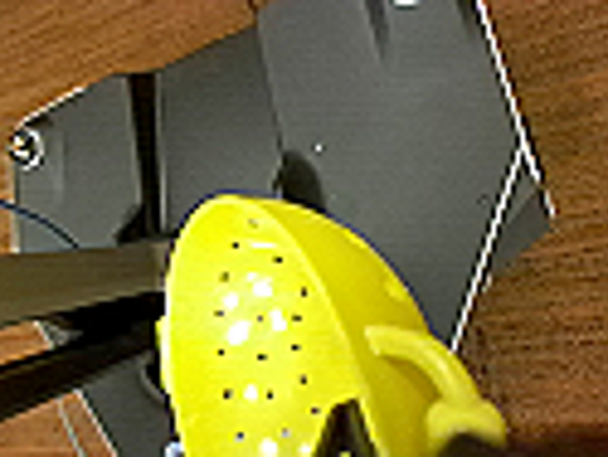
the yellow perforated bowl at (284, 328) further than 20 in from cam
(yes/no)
No.
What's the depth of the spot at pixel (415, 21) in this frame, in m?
0.421 m.
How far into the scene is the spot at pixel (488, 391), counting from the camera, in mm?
685 mm.
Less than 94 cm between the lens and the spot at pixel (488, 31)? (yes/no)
Yes.
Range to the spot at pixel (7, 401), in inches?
8.9 in.
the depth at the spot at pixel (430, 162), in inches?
15.8 in.
